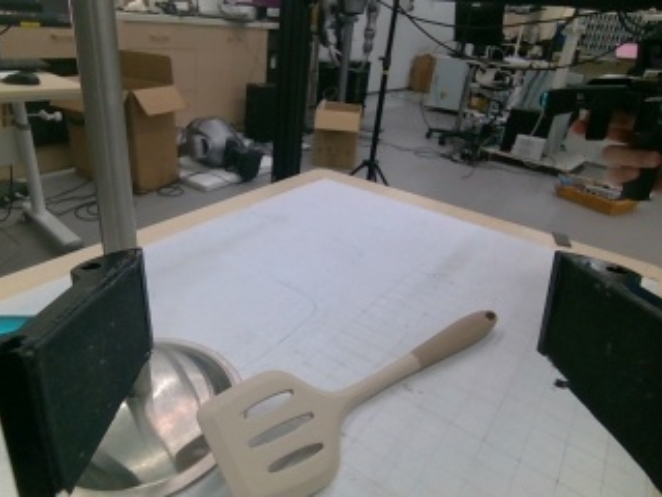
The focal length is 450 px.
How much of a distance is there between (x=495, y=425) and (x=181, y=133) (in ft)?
8.634

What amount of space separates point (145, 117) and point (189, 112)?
903 mm

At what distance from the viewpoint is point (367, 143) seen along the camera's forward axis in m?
3.652

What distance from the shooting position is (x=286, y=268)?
1.662 feet

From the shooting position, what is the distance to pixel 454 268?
0.555m

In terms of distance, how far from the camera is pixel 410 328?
0.431m

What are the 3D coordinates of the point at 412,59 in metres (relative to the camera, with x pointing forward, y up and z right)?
(4.993, 2.088, 0.893)

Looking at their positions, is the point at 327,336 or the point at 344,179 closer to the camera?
the point at 327,336

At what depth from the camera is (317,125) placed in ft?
9.467

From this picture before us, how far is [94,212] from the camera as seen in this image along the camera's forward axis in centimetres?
198.4

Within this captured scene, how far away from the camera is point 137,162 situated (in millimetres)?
2173

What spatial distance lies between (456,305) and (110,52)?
39.1 cm

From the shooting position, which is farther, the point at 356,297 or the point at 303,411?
the point at 356,297

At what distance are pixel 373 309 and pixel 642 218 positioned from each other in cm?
301.8

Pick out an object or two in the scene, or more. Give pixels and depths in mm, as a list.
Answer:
- spatula (317, 413): 312 mm

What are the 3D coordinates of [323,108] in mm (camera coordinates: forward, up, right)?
(2981, 930, -52)

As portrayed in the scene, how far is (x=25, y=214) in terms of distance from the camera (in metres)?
1.815
